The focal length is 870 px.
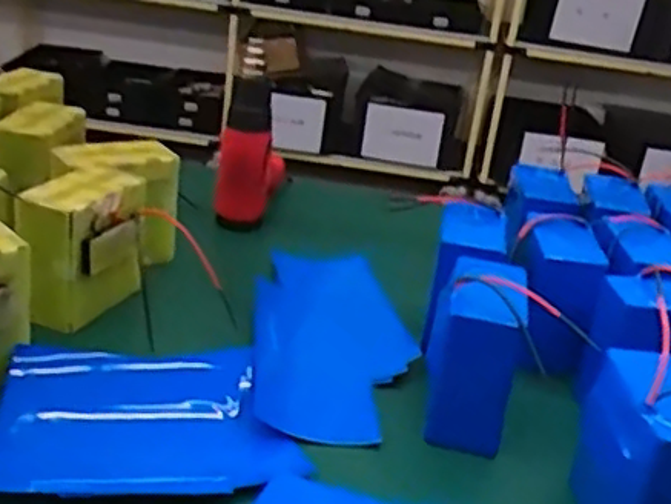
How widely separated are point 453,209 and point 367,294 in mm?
219

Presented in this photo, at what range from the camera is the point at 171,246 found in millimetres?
1073

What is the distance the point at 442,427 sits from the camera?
83.1 centimetres

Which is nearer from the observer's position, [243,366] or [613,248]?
[243,366]

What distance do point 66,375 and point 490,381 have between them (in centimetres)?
38.9

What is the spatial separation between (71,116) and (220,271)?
313 mm

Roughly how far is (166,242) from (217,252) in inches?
8.14

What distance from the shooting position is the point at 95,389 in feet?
2.52

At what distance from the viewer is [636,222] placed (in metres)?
1.06

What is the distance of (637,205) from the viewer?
1.18m

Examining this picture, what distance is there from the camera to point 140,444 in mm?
769

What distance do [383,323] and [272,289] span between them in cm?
19.1

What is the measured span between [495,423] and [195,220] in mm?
640

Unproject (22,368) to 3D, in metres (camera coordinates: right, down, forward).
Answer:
(-0.284, 0.105, 0.792)

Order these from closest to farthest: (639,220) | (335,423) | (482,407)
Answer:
(482,407) < (335,423) < (639,220)

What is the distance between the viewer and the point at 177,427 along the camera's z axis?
0.79 meters

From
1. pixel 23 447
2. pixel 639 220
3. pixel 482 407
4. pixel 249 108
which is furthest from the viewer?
pixel 249 108

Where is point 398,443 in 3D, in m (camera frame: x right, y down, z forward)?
(0.060, 0.183, 0.839)

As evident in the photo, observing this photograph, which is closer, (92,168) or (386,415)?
(386,415)

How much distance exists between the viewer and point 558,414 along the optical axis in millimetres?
829

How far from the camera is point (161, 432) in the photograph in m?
0.78

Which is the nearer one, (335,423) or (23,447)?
(23,447)

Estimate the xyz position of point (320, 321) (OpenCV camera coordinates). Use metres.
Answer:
(-0.019, 0.084, 1.057)
